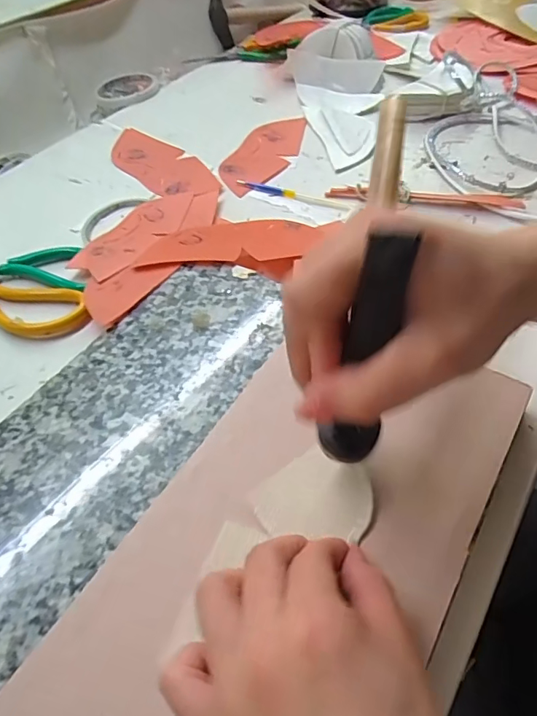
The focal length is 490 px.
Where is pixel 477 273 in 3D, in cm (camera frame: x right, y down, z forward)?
(7.7, -3.1, 17.8)

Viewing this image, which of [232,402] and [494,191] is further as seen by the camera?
[494,191]

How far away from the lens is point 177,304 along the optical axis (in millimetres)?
378

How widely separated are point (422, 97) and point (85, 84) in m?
0.46

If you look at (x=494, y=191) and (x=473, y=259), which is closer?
(x=473, y=259)

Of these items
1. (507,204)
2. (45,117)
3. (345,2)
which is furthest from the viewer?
(345,2)

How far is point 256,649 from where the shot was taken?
178 millimetres

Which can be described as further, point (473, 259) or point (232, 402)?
point (232, 402)

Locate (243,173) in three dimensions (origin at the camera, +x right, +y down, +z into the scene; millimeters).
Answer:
(-27, -203, 530)

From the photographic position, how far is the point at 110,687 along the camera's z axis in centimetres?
22.6

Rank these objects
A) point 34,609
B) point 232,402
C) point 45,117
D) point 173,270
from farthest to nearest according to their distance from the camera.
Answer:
point 45,117 → point 173,270 → point 232,402 → point 34,609

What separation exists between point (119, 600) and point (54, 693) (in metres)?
0.04

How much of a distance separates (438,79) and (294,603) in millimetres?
618

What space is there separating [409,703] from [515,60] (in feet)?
2.61

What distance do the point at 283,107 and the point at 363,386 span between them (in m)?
0.57

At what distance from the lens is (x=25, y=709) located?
0.22m

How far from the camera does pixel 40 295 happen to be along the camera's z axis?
1.371 ft

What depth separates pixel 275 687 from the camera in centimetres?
16.7

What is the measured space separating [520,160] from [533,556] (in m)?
0.41

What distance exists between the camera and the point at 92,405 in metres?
0.32

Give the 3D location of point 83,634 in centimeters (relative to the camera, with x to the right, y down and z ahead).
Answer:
(-8.9, 13.3, 24.0)

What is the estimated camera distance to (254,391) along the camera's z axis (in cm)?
32.4

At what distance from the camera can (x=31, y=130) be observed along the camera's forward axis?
2.192ft
